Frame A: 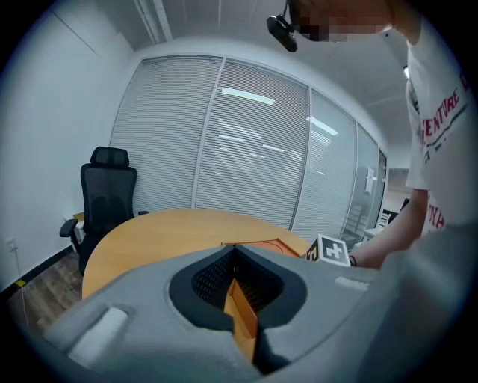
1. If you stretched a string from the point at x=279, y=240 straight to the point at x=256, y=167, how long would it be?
Around 76.1 cm
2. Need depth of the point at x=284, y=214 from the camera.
Around 117.4 cm
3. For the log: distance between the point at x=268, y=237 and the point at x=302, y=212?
Around 84.1 cm
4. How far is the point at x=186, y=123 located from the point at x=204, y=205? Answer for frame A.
Around 78.3 cm
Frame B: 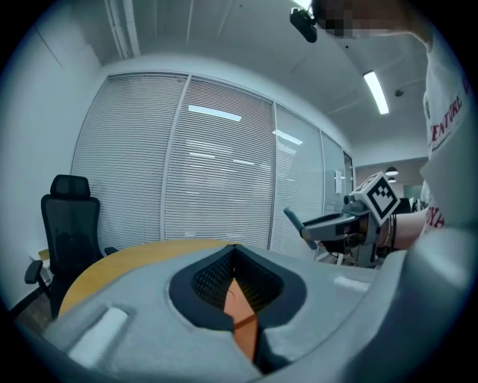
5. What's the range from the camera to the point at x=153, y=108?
Around 76.2 cm
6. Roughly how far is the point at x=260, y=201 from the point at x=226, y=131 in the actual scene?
Around 79.0 cm
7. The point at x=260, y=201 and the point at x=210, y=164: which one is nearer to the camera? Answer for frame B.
The point at x=210, y=164
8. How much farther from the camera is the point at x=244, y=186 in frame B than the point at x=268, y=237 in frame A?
49.7 cm
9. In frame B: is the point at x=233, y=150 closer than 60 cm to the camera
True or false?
False
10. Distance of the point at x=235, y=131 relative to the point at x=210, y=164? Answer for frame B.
Around 44.4 cm
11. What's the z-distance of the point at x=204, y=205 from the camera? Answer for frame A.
Around 103.0 cm
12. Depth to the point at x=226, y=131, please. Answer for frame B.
Around 103.0 cm
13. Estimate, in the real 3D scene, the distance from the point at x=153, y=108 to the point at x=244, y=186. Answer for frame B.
Around 116.2 cm
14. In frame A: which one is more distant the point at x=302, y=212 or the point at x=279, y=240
The point at x=302, y=212
